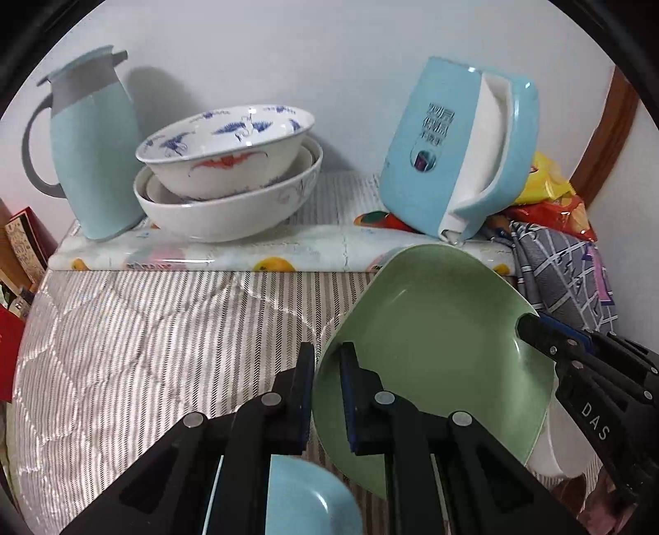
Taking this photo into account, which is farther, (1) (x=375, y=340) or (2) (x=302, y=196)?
(2) (x=302, y=196)

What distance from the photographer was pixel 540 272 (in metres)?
0.196

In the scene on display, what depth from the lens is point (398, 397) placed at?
0.079m

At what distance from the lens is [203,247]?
0.212 metres

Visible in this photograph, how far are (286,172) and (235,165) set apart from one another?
0.209 ft

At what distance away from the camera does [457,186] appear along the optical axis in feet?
0.669

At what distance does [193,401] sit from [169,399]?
0.022m

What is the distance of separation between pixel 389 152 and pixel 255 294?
8.53 inches

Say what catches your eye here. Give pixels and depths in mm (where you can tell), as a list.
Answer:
- striped cover (144, 350): 173 mm
- raised board (231, 255): 212 mm
- pale blue jug (95, 152)
- blue dish (305, 502): 105 mm
- green plate (433, 350): 151 mm

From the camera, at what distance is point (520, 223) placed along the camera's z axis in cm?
22.7

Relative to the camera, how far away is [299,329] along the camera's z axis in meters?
0.202

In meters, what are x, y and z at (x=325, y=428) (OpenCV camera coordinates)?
(0.000, 0.070, 0.110)

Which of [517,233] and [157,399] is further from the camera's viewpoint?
[517,233]

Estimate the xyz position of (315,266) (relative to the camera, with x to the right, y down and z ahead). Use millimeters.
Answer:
(-9, -17, 221)

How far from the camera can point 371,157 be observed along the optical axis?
0.336 metres

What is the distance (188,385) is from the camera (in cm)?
16.4

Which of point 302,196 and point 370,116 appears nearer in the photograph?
point 302,196

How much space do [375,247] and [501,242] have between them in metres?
0.179
